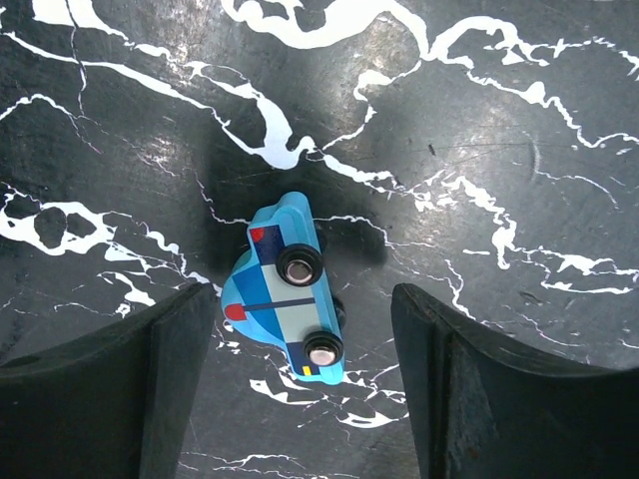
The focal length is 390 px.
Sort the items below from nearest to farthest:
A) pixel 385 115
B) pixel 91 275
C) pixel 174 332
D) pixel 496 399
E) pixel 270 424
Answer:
1. pixel 496 399
2. pixel 174 332
3. pixel 385 115
4. pixel 91 275
5. pixel 270 424

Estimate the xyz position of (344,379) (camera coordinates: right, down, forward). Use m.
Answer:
(0.012, 0.067, 0.192)

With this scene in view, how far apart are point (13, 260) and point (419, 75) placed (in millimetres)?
168

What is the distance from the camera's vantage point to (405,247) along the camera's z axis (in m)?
0.161

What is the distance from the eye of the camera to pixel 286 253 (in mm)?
134

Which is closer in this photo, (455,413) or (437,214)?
(455,413)

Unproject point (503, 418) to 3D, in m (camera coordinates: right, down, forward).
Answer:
(0.033, 0.031, 0.069)

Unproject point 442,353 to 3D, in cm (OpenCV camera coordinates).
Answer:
(3.1, 2.8, 9.8)

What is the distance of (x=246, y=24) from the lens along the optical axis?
12.2 centimetres

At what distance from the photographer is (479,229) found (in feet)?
0.523

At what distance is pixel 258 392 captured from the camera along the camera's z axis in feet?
0.631

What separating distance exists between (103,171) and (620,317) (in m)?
0.234

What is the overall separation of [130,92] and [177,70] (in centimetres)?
1.8

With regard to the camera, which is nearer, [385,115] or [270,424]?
[385,115]

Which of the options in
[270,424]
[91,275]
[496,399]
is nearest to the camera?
[496,399]

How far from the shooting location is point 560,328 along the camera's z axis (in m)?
0.186

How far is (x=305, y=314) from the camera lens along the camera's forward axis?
0.149 m

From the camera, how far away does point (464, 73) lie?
0.132 meters

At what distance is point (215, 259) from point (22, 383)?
0.336 feet

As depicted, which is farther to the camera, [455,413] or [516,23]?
[516,23]

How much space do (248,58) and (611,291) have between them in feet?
0.606

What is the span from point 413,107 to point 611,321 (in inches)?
5.75

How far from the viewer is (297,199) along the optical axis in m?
0.139
